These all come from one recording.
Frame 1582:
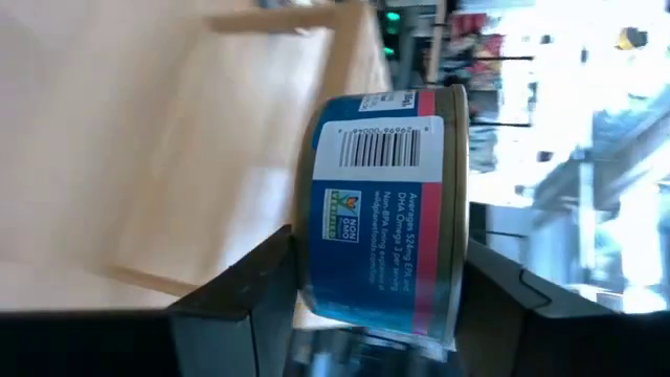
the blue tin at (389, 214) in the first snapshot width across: 4.3 centimeters
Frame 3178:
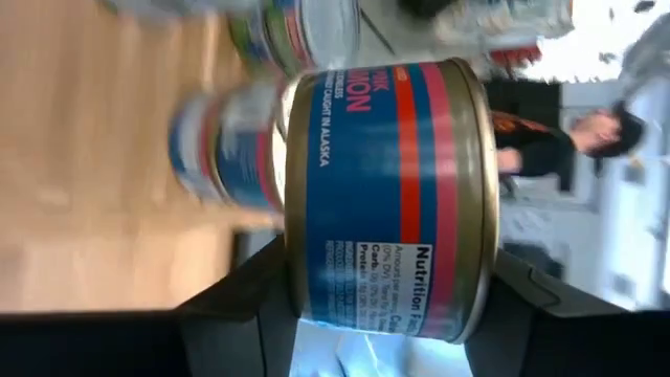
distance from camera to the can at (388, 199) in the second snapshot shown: 7.4 centimeters
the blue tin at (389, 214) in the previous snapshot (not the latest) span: 6.7 centimeters
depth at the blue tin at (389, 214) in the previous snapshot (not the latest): 8.4 centimeters
